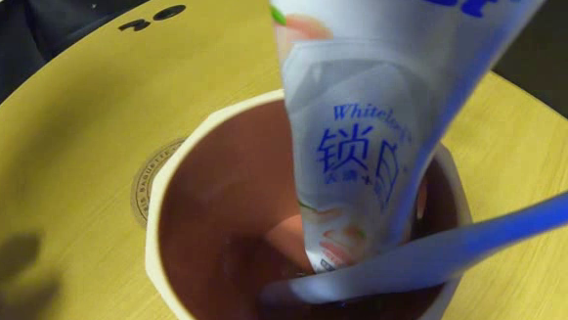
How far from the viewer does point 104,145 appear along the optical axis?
271 millimetres

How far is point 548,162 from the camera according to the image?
0.631 ft

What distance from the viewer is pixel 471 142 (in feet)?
0.70

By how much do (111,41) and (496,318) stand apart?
1.982 feet

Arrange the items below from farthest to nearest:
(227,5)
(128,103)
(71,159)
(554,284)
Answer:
(227,5)
(128,103)
(71,159)
(554,284)

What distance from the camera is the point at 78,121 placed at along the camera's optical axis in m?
0.31

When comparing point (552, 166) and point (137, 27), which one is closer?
point (552, 166)

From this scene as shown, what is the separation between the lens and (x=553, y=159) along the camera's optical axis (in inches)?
7.62

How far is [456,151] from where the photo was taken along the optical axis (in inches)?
8.29

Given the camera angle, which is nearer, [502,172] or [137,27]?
[502,172]

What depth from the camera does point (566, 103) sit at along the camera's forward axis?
0.657 feet

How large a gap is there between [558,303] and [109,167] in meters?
0.37

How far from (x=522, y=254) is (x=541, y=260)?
18mm

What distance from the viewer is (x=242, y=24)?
1.210 ft

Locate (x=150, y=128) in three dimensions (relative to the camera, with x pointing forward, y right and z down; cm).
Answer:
(27.3, -12.4, -3.7)

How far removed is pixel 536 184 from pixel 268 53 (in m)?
0.29

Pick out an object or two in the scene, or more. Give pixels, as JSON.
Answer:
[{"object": "beige cup", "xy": [216, 310]}]

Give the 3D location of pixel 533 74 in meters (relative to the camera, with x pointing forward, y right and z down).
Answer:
(0.213, 0.223, -0.101)
